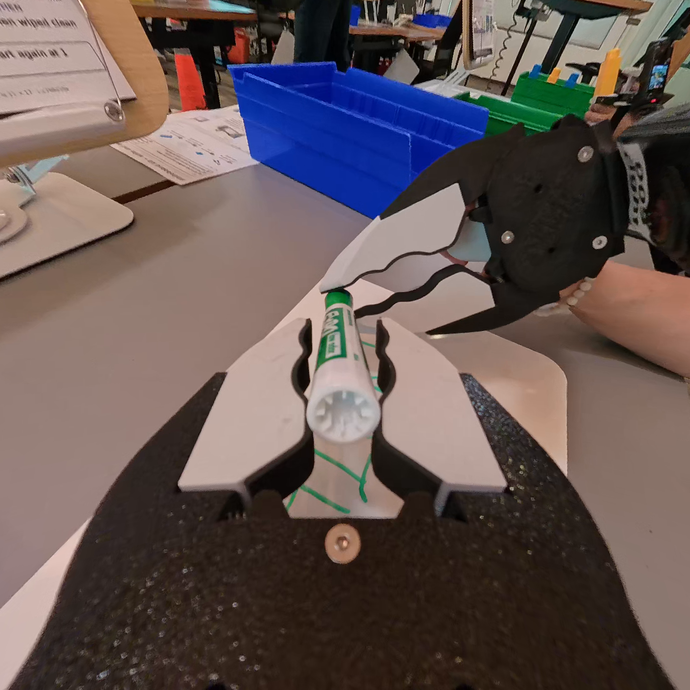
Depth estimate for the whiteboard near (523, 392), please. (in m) 0.227
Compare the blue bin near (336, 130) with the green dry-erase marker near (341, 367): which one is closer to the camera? green dry-erase marker
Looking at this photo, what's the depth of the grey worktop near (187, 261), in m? 0.281
